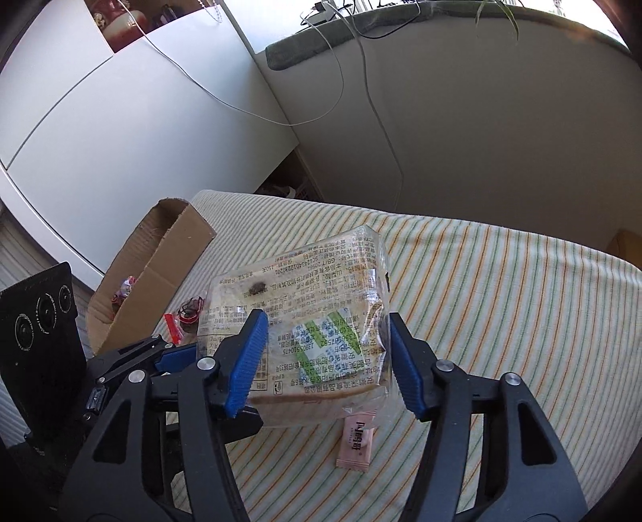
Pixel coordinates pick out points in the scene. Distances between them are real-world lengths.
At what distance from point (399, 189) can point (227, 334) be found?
60.9cm

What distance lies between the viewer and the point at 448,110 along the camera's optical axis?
0.38 m

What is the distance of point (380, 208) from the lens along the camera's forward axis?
73.8cm

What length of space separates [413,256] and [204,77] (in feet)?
1.92

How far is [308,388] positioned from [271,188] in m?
0.75

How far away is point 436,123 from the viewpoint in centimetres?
41.6

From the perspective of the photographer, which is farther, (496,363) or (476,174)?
(476,174)

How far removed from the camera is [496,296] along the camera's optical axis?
0.472 ft

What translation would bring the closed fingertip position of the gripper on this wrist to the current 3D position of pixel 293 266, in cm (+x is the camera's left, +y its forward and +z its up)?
(1.6, 0.1, 3.0)

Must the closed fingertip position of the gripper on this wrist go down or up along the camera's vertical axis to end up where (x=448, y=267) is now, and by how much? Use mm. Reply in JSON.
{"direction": "up", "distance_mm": 26}

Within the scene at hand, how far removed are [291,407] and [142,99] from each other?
57.3cm

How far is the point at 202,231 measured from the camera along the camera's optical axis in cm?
31.4

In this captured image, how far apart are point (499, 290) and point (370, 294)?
0.380 feet

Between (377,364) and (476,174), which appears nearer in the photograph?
(377,364)

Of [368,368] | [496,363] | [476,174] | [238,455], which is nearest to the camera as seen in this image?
[368,368]

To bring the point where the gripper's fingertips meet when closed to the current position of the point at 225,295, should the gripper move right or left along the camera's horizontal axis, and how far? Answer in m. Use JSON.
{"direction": "left", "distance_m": 0.060}

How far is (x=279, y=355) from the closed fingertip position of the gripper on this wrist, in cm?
3.2

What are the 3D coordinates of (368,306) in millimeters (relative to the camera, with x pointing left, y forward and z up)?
(-20, 102, -23)

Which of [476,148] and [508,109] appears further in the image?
[476,148]

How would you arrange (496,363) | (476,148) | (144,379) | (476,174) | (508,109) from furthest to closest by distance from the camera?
1. (476,174)
2. (476,148)
3. (508,109)
4. (496,363)
5. (144,379)

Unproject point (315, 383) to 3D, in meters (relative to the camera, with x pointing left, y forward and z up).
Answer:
(0.003, 0.095, -0.055)

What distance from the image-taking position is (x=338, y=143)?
2.035 ft

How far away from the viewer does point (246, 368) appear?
0.263ft

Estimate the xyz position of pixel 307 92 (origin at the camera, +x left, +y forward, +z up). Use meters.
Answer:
(0.035, 0.522, 0.400)

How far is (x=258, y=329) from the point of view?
0.326 feet

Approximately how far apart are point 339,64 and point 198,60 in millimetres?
327

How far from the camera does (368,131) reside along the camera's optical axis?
533 millimetres
